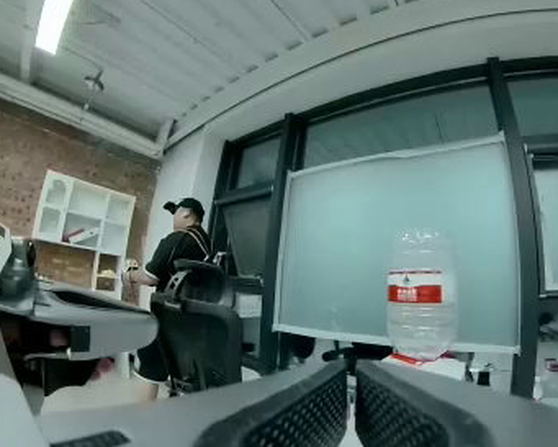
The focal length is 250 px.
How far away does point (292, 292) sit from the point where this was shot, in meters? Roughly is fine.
1.75
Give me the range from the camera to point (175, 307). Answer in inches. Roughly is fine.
33
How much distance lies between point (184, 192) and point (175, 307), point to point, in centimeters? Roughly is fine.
187
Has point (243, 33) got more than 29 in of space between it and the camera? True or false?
true
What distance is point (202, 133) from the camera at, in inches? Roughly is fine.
101
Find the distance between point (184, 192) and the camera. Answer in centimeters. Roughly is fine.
252
